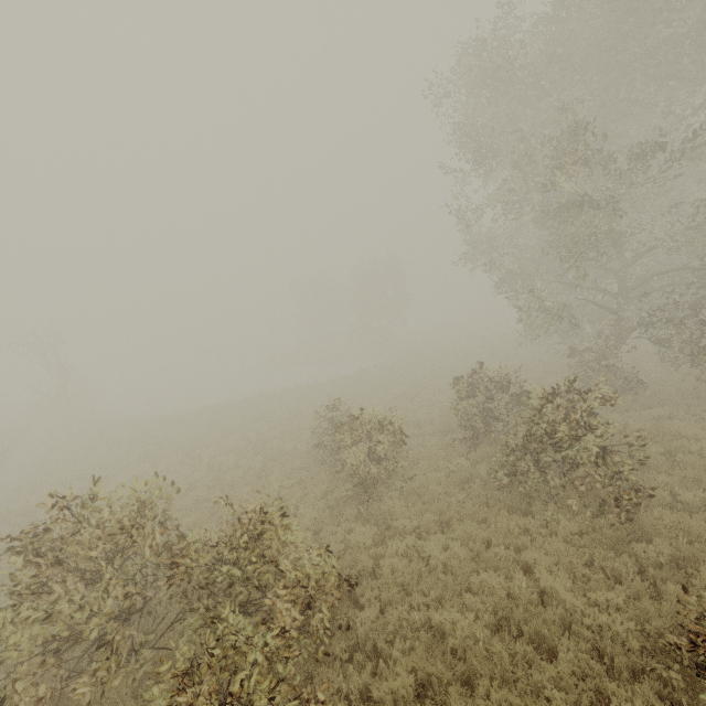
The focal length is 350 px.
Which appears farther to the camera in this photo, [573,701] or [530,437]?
[530,437]

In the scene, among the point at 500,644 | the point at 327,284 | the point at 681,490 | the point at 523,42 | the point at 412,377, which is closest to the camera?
the point at 500,644

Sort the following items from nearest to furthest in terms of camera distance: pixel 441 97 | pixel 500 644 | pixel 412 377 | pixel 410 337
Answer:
pixel 500 644 < pixel 441 97 < pixel 412 377 < pixel 410 337

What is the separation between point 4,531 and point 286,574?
12.9m

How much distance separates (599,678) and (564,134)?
1300cm

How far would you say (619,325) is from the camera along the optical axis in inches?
647

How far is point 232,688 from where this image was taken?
391cm

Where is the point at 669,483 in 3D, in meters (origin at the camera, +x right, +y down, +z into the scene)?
(8.00, 3.31, 8.94)

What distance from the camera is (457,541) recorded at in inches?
311

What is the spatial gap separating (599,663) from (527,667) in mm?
1044

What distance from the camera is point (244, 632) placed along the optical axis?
427 cm

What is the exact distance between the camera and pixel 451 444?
39.8ft

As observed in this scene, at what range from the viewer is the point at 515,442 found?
28.8ft

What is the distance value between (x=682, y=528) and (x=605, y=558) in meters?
1.69

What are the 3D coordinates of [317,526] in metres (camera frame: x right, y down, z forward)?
(-0.97, 4.71, 9.58)

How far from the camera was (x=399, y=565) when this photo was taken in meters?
7.11

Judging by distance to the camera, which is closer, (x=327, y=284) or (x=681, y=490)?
(x=681, y=490)

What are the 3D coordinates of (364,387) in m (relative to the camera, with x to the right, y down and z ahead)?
(0.78, 2.35, 23.88)

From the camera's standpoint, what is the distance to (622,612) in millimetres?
5656

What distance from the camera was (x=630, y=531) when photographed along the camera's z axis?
744 cm

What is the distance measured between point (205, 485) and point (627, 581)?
12.2 m

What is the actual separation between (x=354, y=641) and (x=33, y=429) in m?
33.9

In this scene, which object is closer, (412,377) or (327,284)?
(412,377)
